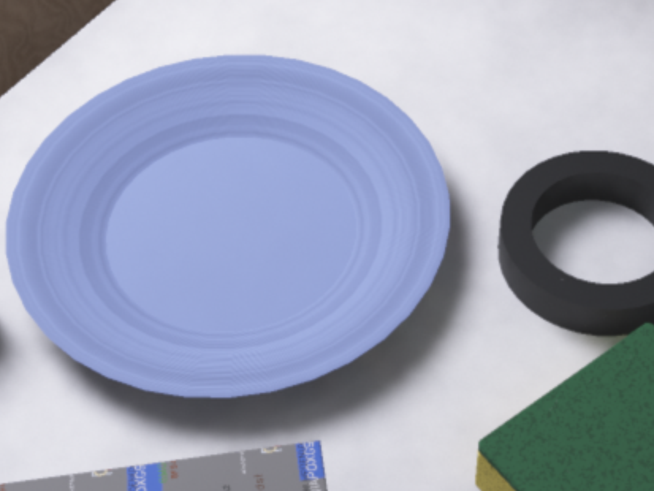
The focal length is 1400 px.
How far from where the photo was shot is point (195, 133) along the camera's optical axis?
814 millimetres

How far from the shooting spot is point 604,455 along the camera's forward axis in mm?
636

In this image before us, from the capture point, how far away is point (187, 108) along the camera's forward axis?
0.819 metres

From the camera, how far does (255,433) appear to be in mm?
695

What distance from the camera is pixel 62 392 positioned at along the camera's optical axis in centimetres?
71.5

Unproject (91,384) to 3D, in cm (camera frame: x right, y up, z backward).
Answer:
(-11.9, -7.0, -71.7)

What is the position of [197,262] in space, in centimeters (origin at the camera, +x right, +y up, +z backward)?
(-7.0, -0.9, -75.8)

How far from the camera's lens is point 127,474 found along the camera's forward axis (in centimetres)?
62.1

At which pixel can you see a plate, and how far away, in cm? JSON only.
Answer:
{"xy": [227, 225], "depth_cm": 77.3}

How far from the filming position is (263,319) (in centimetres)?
73.3

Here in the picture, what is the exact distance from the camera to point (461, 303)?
0.739 m
